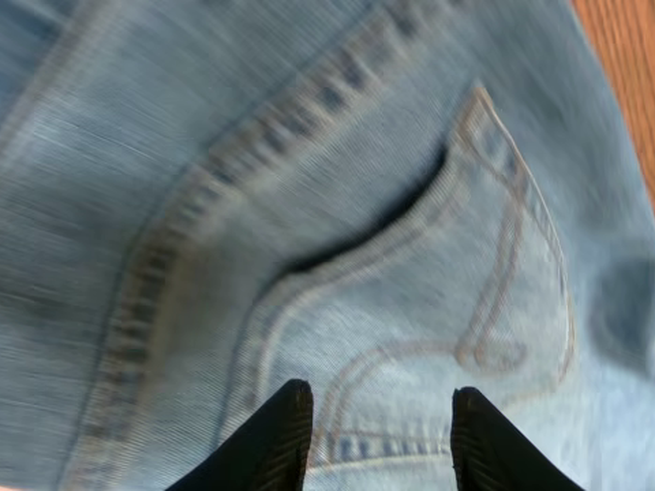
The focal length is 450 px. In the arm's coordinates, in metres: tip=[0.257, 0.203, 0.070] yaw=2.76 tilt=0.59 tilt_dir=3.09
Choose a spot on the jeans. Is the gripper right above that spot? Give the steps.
Jeans: at (284, 190)
Going straight down, the gripper lands at: (260, 283)
Error right in the picture ~ 0.010 m
Error up in the picture ~ 0.034 m
Picture right, in the arm's axes = (cos(yaw), sin(yaw)) = (cos(2.76), sin(2.76)) = (-0.928, 0.372)
Picture up, in the arm's axes = (-sin(yaw), cos(yaw)) = (-0.372, -0.928)
Move = error right * picture right + error up * picture up = 0.010 * (-0.928, 0.372) + 0.034 * (-0.372, -0.928) = (-0.022, -0.028) m
Target = tip + move = (0.257, 0.203) + (-0.022, -0.028) = (0.235, 0.175) m
Distance to move = sqrt((-0.022)**2 + (-0.028)**2) = 0.036 m
Lined up (within 0.02 m)? 0.036 >= 0.02, so no
